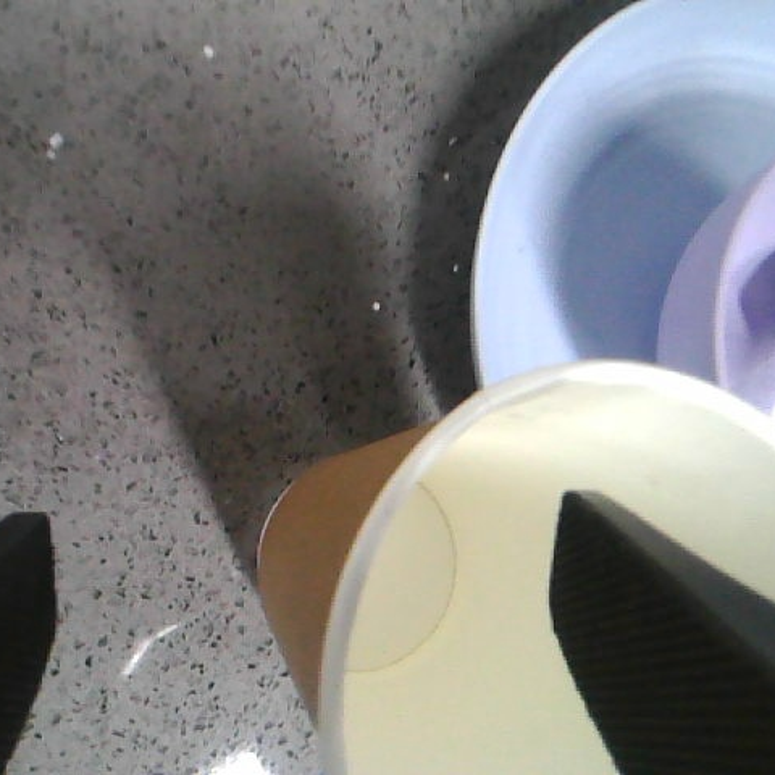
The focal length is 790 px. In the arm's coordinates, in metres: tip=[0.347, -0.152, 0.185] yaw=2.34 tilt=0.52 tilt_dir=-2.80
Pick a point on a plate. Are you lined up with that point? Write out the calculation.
Plate: pixel (678, 100)
Spot straight below the gripper: (302, 548)
Offset right in the picture ≈ 0.155 m
Offset up in the picture ≈ 0.127 m
Picture right, in the arm's axes = (cos(yaw), sin(yaw)) = (cos(2.34), sin(2.34)) = (-0.696, 0.718)
Picture up, in the arm's axes = (-sin(yaw), cos(yaw)) = (-0.718, -0.696)
Move = offset right × picture right + offset up × picture up = 0.155 × (-0.696, 0.718) + 0.127 × (-0.718, -0.696) = (-0.199, 0.023) m
Target = tip + move = (0.347, -0.152) + (-0.199, 0.023) = (0.148, -0.129) m
Length of the move = √((-0.199)² + 0.023²) = 0.200 m
Lined up (within 0.02 m)? 0.200 ≥ 0.02, so no
